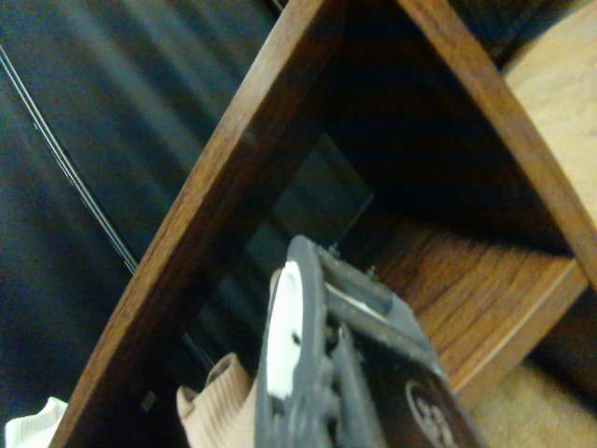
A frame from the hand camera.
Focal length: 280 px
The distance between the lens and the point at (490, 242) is 0.191 meters.
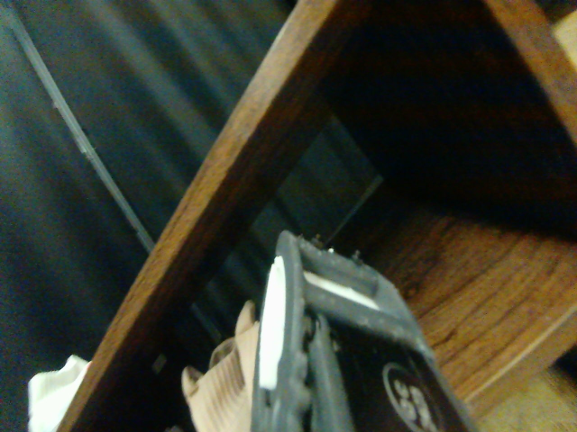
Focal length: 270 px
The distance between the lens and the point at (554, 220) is 0.156 meters.
